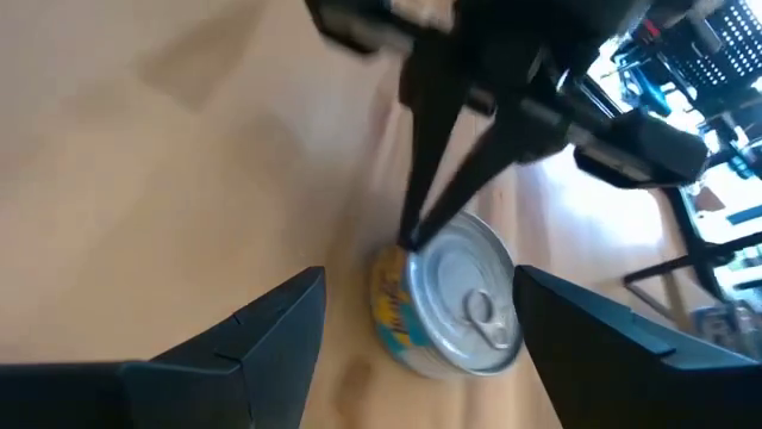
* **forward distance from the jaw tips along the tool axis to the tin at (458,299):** 6.9cm.
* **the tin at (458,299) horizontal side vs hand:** Right.
